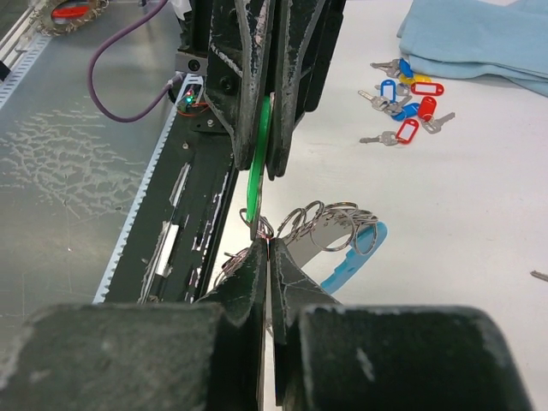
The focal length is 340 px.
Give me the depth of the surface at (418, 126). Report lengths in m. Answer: 0.480
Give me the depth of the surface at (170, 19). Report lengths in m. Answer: 0.679
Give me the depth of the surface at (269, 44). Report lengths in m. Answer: 0.116
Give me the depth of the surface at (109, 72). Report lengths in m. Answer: 0.622
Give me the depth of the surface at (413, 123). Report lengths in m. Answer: 0.483
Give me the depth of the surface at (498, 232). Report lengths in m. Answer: 0.396
